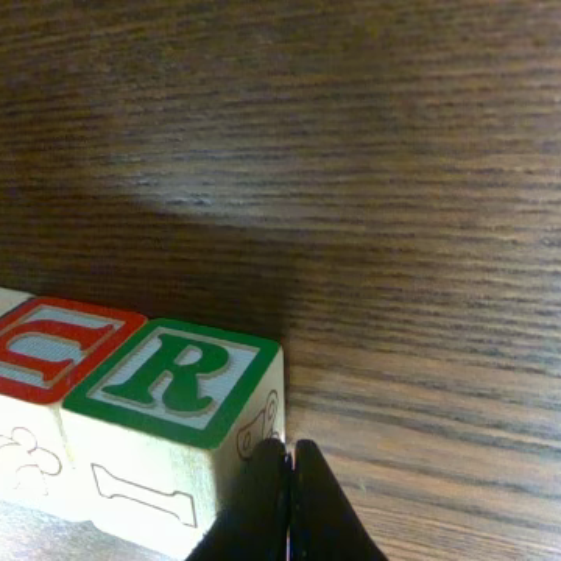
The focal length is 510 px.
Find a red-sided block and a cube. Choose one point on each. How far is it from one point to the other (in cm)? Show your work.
Red-sided block: pixel (31, 356), depth ~ 9.5 cm
Cube: pixel (173, 410), depth ~ 8.2 cm
Difference across the image ~ 3.1 cm
Depth difference = 9.5 - 8.2 = 1.3 cm
Distance = sqrt(difference across the image**2 + depth difference**2) = sqrt(3.1**2 + 1.3**2) = 3.4 cm
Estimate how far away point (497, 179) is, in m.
0.072
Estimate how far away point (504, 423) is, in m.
0.090
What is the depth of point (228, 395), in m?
0.084
